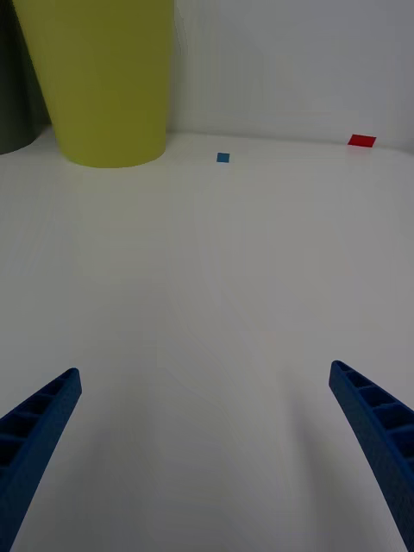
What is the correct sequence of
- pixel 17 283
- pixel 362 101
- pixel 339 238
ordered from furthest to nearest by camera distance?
pixel 362 101 → pixel 339 238 → pixel 17 283

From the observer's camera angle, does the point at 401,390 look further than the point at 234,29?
No

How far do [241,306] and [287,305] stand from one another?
0.126ft

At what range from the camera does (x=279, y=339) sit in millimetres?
250

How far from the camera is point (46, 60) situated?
1.270ft

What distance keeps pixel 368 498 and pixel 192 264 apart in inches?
8.38

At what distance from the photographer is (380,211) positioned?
0.42 meters

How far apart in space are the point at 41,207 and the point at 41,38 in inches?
7.31

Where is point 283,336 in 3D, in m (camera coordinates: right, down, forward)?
(0.059, 0.043, 0.253)

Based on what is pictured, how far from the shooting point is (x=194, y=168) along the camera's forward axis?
0.49 metres

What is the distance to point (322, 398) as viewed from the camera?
0.705ft

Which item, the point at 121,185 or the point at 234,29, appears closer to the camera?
the point at 121,185

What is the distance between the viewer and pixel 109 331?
0.25 m

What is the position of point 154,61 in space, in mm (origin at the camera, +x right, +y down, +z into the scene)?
(-59, -265, 410)

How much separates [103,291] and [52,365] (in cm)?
7.5

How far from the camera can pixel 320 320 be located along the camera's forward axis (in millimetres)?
268

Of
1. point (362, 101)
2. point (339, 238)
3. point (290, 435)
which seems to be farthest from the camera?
point (362, 101)

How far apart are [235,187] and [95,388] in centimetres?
32.1

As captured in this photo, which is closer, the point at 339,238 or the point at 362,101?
the point at 339,238

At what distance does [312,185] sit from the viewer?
0.47 m

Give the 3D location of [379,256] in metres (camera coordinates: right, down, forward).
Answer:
(0.177, -0.022, 0.341)

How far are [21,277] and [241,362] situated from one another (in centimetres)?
19.8

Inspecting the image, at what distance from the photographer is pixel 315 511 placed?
166 millimetres
